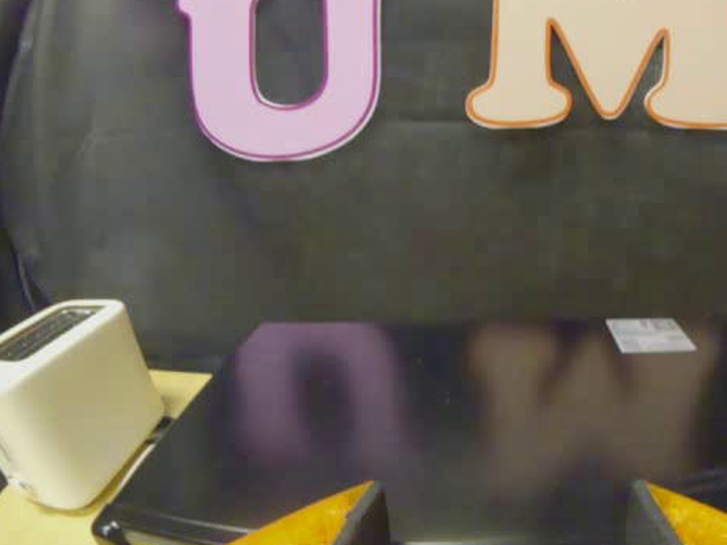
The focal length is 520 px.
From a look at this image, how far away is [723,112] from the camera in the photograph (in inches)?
18.84

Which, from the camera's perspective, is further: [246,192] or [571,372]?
[246,192]

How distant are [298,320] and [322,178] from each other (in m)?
0.216

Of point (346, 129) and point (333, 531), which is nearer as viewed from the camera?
point (333, 531)

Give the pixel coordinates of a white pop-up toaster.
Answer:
(55,400)

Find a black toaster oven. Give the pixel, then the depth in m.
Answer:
(513, 432), 0.204 m

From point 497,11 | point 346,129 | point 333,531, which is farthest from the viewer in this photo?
point 346,129

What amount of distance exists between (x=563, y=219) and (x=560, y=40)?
0.245 meters

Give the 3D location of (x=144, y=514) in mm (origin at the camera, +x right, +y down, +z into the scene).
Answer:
(-96, 105, 172)

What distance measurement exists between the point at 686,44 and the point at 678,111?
0.315 feet

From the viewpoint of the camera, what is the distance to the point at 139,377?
499 millimetres

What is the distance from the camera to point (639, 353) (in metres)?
0.253

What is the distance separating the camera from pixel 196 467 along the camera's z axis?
0.206 m

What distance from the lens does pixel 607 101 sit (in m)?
0.506

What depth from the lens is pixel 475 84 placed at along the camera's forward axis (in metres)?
0.531

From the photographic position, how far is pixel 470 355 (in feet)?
0.918

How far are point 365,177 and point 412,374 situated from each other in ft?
1.247

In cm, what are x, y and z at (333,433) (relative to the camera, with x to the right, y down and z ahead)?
(-1.7, 8.2, 22.3)

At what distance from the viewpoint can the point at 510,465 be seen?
0.182m
